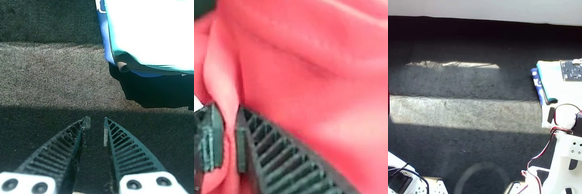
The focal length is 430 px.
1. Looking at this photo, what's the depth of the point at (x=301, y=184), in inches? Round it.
4 inches
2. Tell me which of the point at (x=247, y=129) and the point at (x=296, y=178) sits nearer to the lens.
the point at (x=296, y=178)
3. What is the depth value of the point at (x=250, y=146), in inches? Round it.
5 inches
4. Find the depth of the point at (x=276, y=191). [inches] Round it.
4 inches
